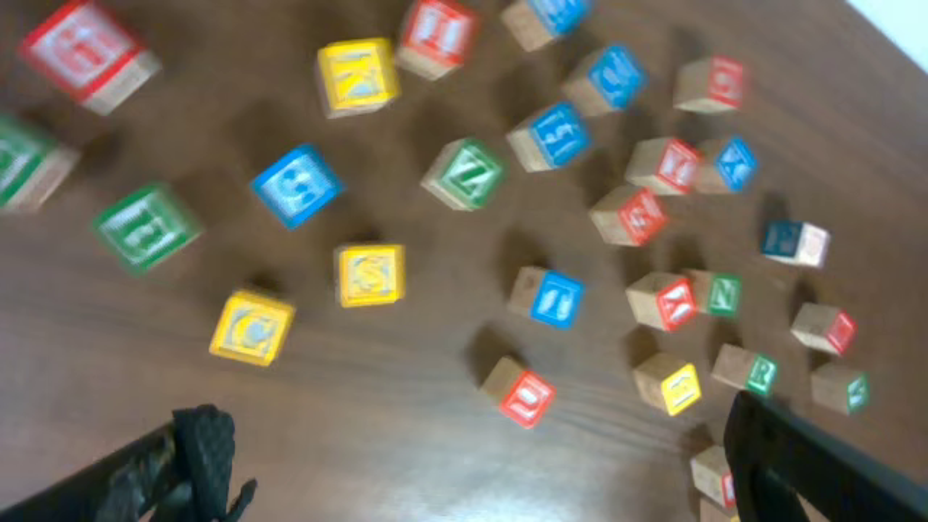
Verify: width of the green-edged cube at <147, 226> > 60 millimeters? no
